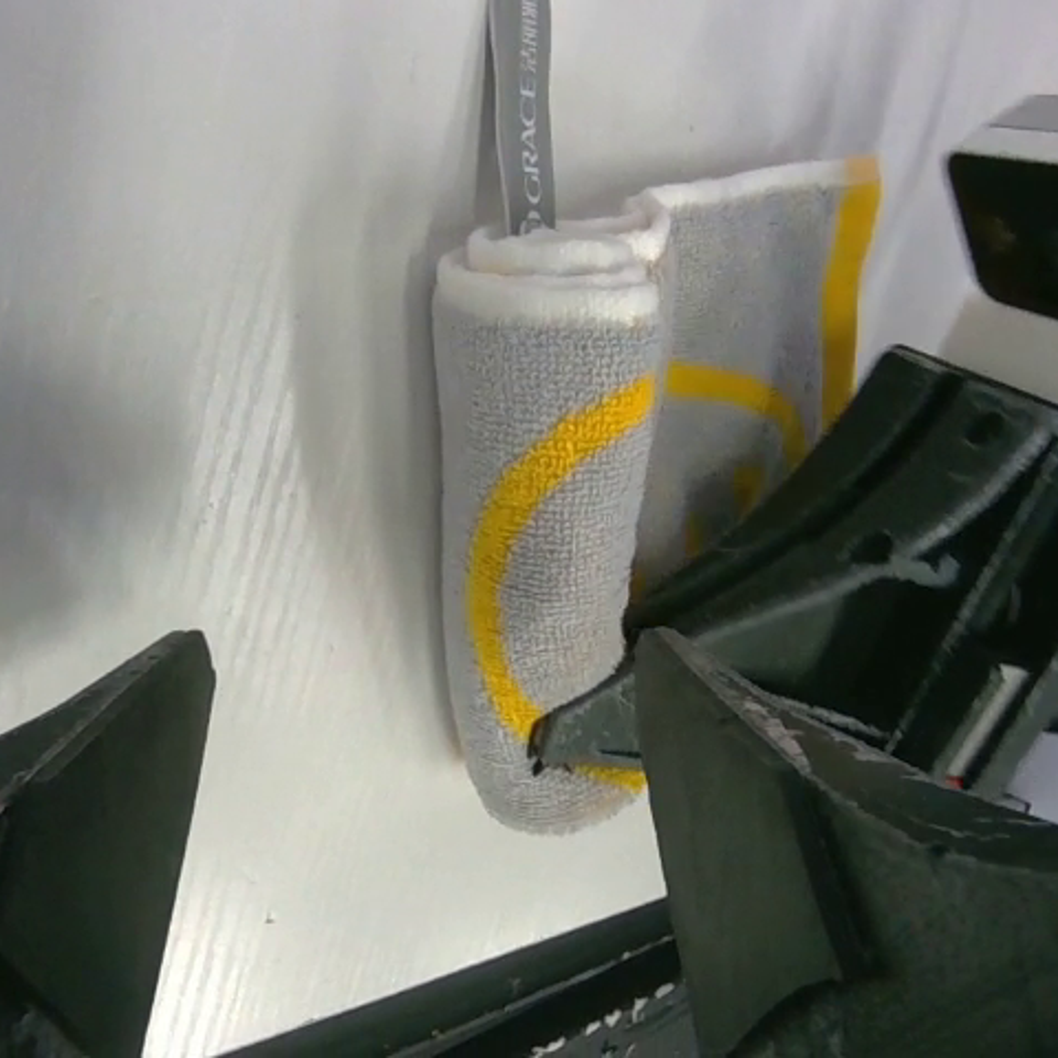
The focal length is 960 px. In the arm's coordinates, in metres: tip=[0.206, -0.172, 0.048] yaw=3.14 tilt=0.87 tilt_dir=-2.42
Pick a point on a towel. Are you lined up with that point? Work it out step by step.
Towel: pixel (646, 329)
Going straight down, the gripper lands at: (273, 576)
Gap right in the image ≈ 0.053 m
Gap up in the image ≈ 0.045 m
Image right, in the arm's axes = (cos(yaw), sin(yaw)) = (cos(3.14), sin(3.14)) = (-1.000, 0.002)
Image up, in the arm's axes = (-sin(yaw), cos(yaw)) = (-0.002, -1.000)
Move = gap right × image right + gap up × image up = 0.053 × (-1.000, 0.002) + 0.045 × (-0.002, -1.000) = (-0.053, -0.045) m
New position = tip + move = (0.206, -0.172) + (-0.053, -0.045) = (0.153, -0.217) m
Distance to move = √((-0.053)² + (-0.045)²) = 0.070 m
Lined up (within 0.02 m)? 0.070 ≥ 0.02, so no
